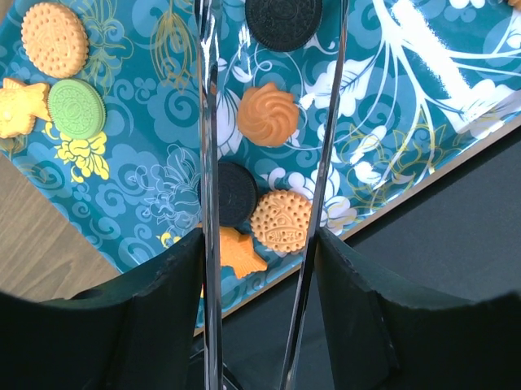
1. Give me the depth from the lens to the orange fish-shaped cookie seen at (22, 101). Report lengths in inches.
That's 9.3 inches.
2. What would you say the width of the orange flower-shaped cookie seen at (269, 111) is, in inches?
About 1.6 inches.
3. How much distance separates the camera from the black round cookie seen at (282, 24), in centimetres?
18.9 centimetres from the camera.
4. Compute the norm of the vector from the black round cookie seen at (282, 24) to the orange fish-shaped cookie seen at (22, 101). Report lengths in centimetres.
Roughly 20.1 centimetres in a straight line.
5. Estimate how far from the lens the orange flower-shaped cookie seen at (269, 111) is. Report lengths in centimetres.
I'd say 20.3 centimetres.
